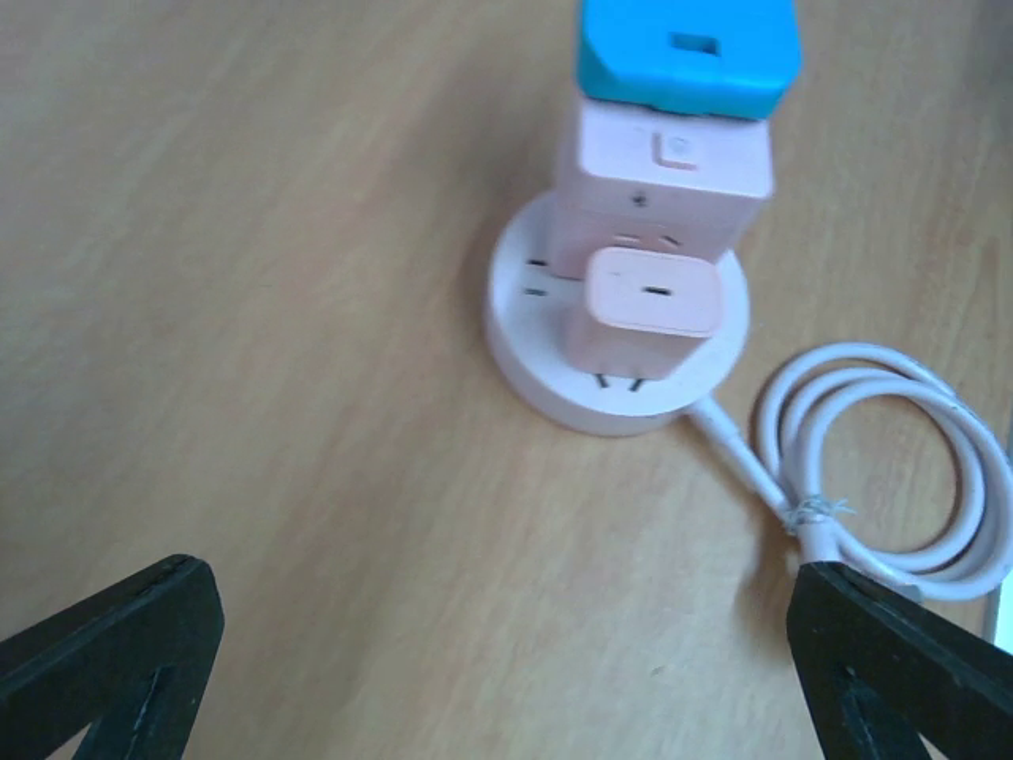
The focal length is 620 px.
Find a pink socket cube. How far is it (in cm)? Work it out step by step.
Location: (652, 181)
Endpoints: (557, 183), (755, 213)
Size in pixels = √((755 − 557)² + (213 − 183)²) = 200 px
True size ≈ 6.1 cm
Distance from the camera = focal length × true size ÷ size in pixels = 620 × 6.1 ÷ 200 = 18.9 cm
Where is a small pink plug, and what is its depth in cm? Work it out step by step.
Location: (652, 304)
Endpoints: (577, 306), (719, 325)
Size in pixels = √((719 − 577)² + (325 − 306)²) = 143 px
True size ≈ 4.3 cm
Distance from the camera = focal length × true size ÷ size in pixels = 620 × 4.3 ÷ 143 = 18.6 cm
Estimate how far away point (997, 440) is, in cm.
26.1
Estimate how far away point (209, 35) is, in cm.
29.1
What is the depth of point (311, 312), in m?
0.250
